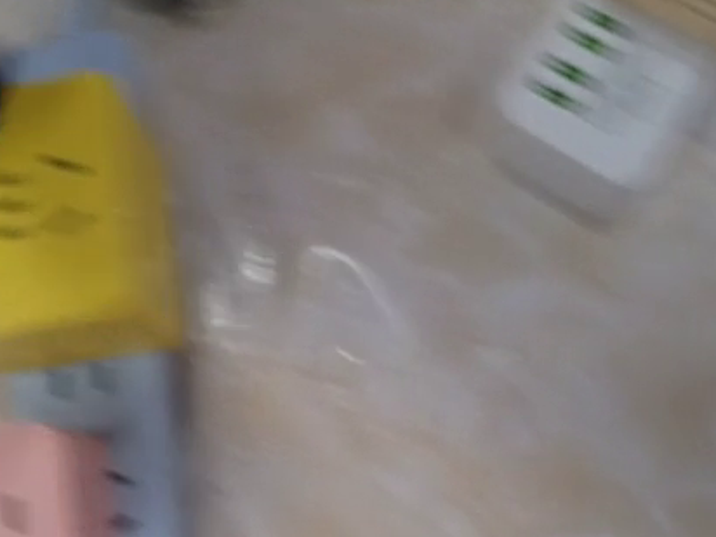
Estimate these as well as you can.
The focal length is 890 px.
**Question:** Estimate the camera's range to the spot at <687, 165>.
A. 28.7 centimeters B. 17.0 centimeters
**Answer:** A. 28.7 centimeters

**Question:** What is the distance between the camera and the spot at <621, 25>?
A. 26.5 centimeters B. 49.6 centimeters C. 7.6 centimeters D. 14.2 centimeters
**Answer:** A. 26.5 centimeters

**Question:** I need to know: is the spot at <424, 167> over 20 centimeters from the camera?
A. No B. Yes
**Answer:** B. Yes

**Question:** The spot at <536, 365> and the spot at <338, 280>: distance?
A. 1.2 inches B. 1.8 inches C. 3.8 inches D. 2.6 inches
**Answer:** D. 2.6 inches

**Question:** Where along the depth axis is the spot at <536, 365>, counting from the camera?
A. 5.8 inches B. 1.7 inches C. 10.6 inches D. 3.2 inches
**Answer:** C. 10.6 inches

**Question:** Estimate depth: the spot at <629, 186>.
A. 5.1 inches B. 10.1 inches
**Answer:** B. 10.1 inches

